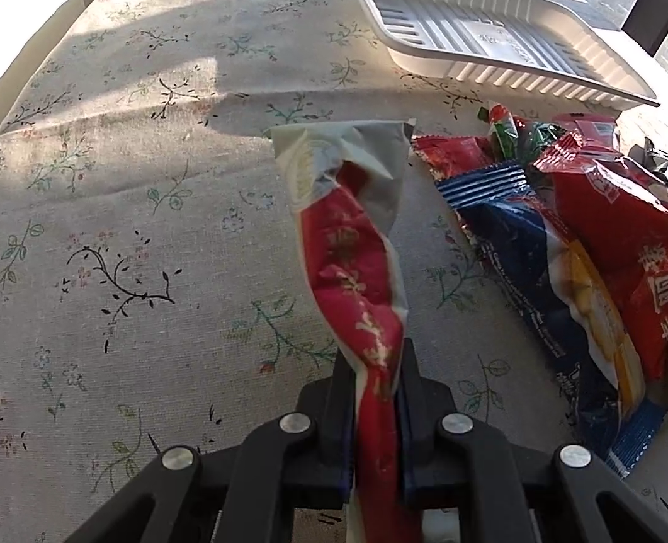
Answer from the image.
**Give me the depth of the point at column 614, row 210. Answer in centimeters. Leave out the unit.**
11.0

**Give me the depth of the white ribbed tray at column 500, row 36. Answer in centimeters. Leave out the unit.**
26.8

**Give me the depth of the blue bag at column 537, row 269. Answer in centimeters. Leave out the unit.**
11.4

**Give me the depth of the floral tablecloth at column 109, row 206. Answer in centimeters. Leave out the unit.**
14.3

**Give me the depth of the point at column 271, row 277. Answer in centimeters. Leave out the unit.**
13.5

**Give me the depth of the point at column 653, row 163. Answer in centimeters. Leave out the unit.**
18.0

